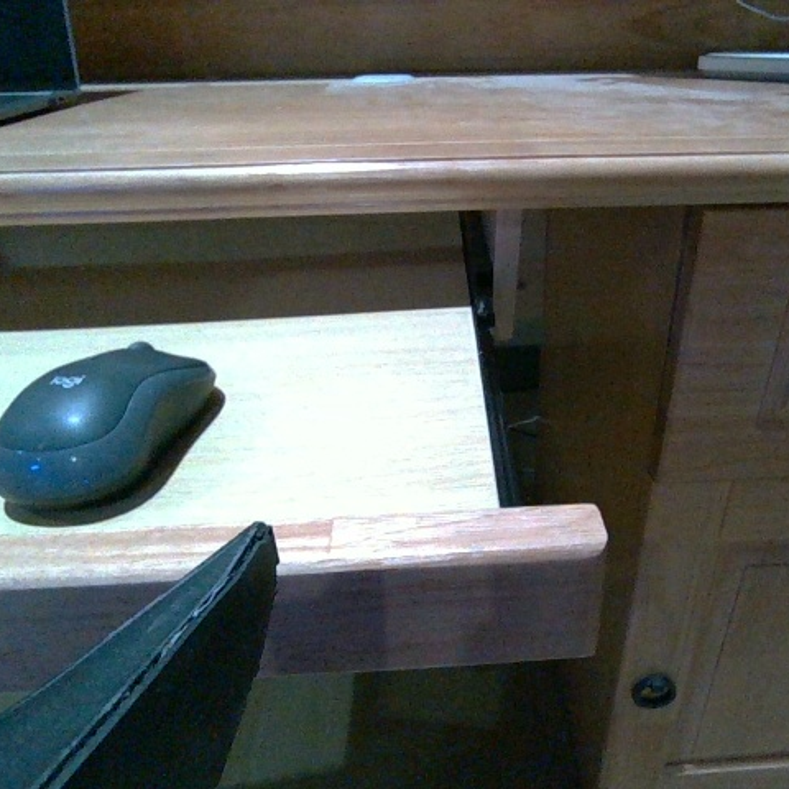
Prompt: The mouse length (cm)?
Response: 7.5

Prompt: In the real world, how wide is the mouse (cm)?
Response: 5.0

